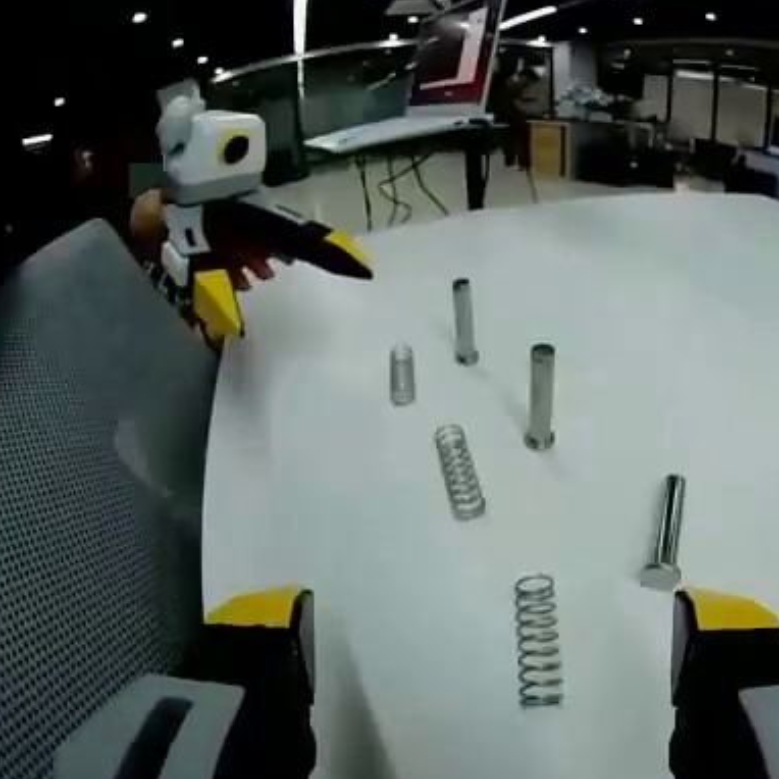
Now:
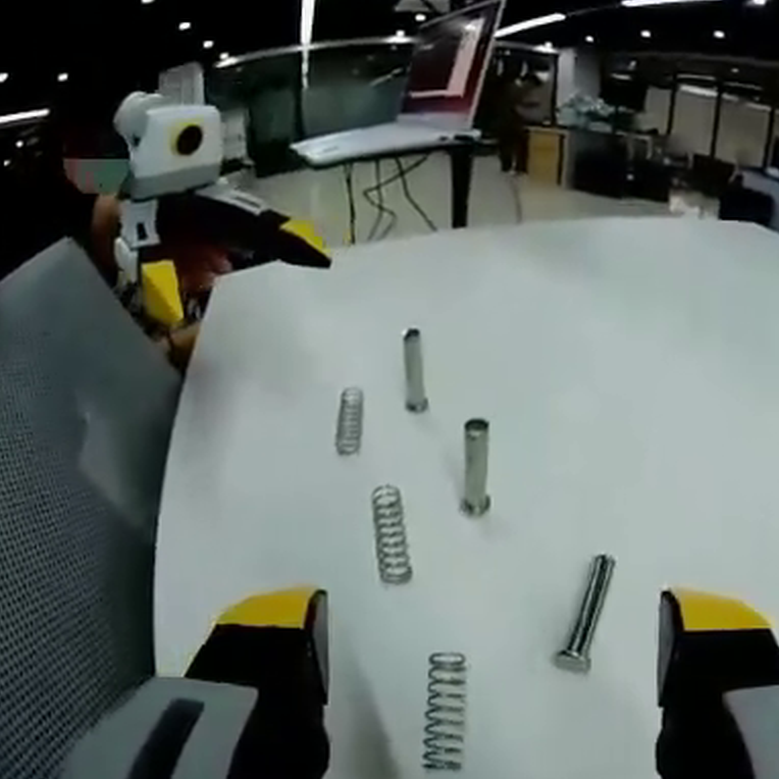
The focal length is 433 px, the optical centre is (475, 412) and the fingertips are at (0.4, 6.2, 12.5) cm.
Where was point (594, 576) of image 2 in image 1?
[667, 494]
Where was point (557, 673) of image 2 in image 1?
[644, 591]
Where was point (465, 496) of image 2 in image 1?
[529, 431]
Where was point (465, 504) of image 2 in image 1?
[530, 439]
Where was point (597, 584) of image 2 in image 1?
[672, 500]
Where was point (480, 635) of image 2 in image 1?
[563, 562]
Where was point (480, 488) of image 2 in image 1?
[545, 422]
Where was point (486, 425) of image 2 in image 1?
[552, 351]
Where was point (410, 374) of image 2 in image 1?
[460, 325]
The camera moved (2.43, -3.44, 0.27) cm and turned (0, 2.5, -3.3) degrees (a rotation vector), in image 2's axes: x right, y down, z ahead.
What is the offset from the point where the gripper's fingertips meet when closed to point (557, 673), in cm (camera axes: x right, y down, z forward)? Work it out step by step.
In image 1: (644, 591)
Lens distortion: too large to triangulate
Depth by eye ≈ 16.1 cm
Right of the camera ≈ 3.6 cm
Down from the camera ≈ 11.4 cm
From the fingertips = (right, down, depth) - fingertips = (3.6, 11.4, 16.1) - (0.4, 6.2, 12.5) = (3.2, 5.2, 3.6) cm
Between the fingers? no
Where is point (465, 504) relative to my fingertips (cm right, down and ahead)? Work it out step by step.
In image 1: (530, 439)
Lens distortion: small
Corrected for the turn = (530, 439) rotated by (0, -2.5, 3.3) degrees = (509, 441)
Shift in y = 441 - 504 = -63 px
Pixels from centre = 441 - 412 = 29 px
Depth = (focal length * move down - pixels from centre * move ahead) / shift = (433 * (-3.44) - 29 * 0.27) / (-63) = (-1489.52 - 7.83) / (-63) = -1497.35 / (-63) = 23.8 cm
Right of the camera = (x - centre x) * depth / focal length = (465 - 475) * 23.8 / 433 = -0.5 cm
Down from the camera = (y - centre y) * depth / focal length = (504 - 412) * 23.8 / 433 = 5.1 cm
From the fingertips = (right, down, depth) - fingertips = (-0.5, 5.1, 23.8) - (0.4, 6.2, 12.5) = (-0.9, -1.1, 11.3) cm
Between the fingers? no
